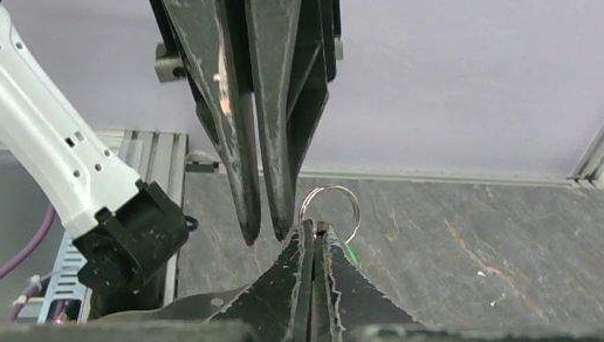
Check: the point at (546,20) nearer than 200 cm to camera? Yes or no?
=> yes
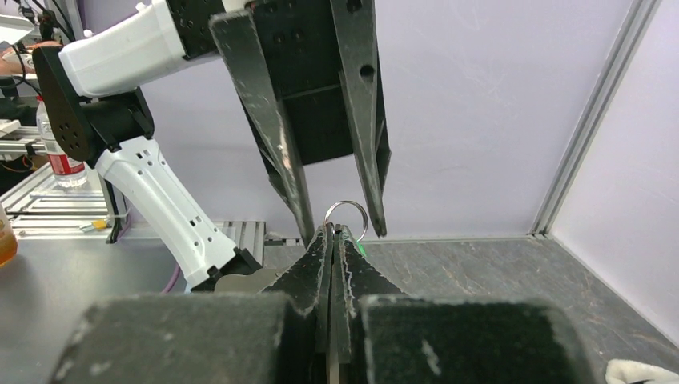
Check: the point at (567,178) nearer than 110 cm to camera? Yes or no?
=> yes
